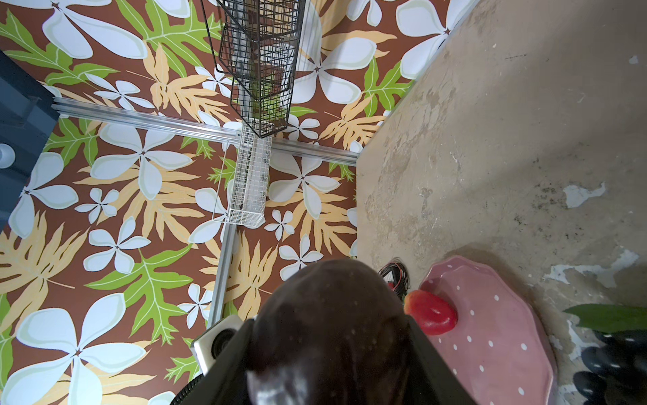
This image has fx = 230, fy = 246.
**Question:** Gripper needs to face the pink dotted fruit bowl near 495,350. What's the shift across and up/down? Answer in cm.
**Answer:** right by 20.4 and down by 17.9

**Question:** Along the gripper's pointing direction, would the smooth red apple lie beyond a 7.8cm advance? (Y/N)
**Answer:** Y.

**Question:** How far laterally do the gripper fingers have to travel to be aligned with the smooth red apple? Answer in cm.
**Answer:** right by 16.1

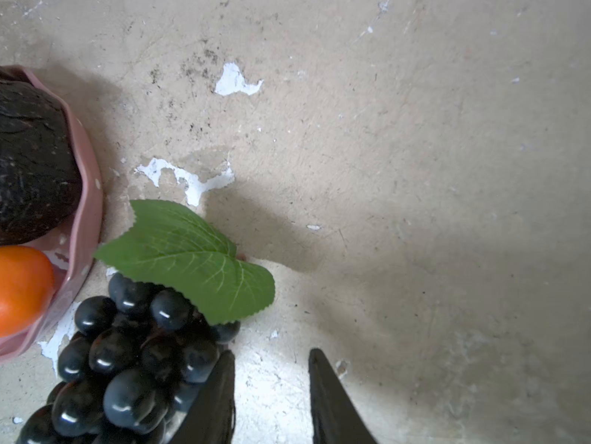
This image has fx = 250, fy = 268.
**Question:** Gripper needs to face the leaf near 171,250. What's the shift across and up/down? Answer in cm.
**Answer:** left by 4.0 and up by 3.3

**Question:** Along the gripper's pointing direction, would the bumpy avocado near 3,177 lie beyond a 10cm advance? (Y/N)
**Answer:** N.

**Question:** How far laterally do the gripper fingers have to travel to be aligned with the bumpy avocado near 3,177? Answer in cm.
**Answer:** left by 12.7

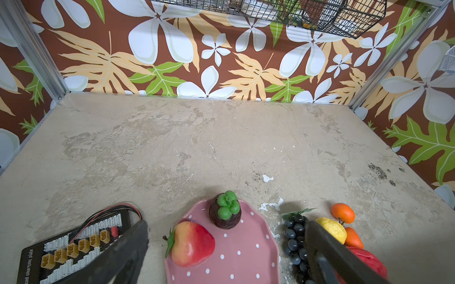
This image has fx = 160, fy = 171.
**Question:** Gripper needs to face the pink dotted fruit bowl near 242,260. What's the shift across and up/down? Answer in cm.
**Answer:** right by 2.9 and down by 22.0

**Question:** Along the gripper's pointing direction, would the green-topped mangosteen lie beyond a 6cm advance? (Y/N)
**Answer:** Y.

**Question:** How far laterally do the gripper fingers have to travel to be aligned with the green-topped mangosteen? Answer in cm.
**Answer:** left by 0.2

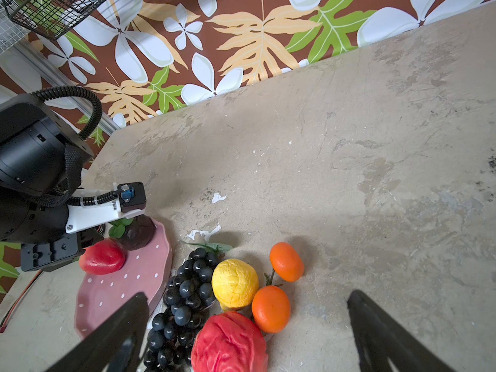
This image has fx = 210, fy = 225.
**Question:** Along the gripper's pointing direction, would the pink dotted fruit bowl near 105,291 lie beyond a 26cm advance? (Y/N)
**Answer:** N.

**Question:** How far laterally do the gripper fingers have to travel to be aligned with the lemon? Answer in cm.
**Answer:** left by 1.3

